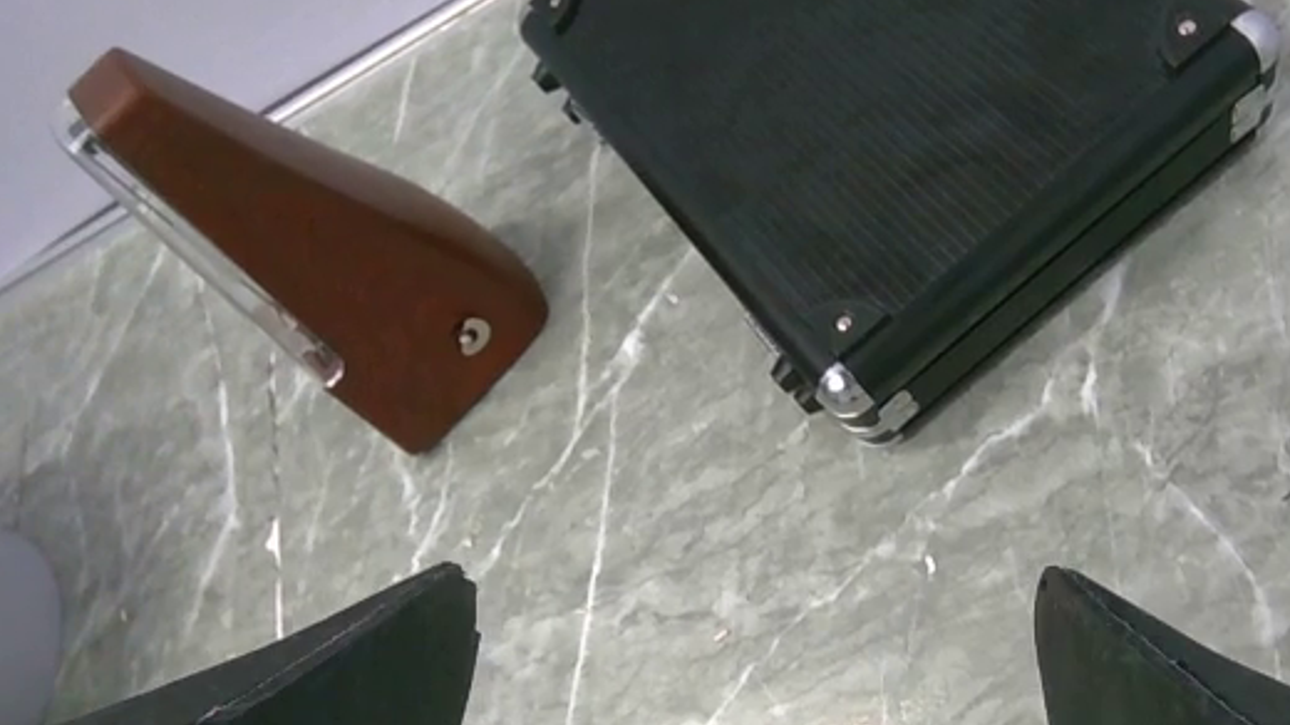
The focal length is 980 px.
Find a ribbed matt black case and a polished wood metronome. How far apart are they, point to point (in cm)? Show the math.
Ribbed matt black case: at (894, 100), depth ≈ 38.2 cm
Polished wood metronome: at (323, 249), depth ≈ 40.6 cm
Offset in the image plane ≈ 24.2 cm
Depth offset = 40.6 − 38.2 = 2.4 cm
Straight-line distance = √(offset in the image plane² + depth offset²) = √(24.2² + 2.4²) = 24.3 cm
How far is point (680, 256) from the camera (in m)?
0.479
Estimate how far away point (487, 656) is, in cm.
45.1
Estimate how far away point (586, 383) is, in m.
0.478
